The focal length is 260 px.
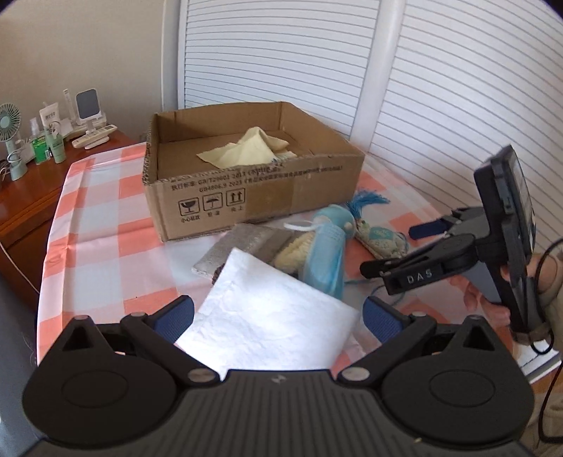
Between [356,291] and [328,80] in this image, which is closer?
[356,291]

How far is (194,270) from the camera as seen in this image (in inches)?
9.87

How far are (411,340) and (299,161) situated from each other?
226mm

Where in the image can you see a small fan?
[9, 141]

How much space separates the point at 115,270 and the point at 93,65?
0.841 m

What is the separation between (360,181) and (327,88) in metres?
0.310

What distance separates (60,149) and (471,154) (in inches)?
36.32

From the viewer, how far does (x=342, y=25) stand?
17.19 inches

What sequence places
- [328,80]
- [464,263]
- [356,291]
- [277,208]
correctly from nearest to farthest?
[464,263] → [356,291] → [277,208] → [328,80]

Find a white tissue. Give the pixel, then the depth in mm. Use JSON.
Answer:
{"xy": [271, 316], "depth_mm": 175}

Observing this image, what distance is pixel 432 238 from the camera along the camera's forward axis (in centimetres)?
32.1

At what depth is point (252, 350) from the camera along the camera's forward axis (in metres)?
0.172

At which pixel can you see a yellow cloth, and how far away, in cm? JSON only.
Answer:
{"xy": [243, 149], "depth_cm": 35.2}

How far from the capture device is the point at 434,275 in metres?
0.182

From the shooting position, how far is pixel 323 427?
4.2cm

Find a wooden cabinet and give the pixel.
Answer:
(25, 211)

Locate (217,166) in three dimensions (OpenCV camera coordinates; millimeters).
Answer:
(-85, -98, 355)

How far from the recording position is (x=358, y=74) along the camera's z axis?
488mm

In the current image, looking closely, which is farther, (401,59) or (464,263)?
(401,59)

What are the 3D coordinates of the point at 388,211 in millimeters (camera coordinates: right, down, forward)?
(158, -36, 355)

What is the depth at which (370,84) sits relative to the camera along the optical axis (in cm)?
45.0

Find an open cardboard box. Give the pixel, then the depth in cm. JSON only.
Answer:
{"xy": [246, 190], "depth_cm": 26.6}
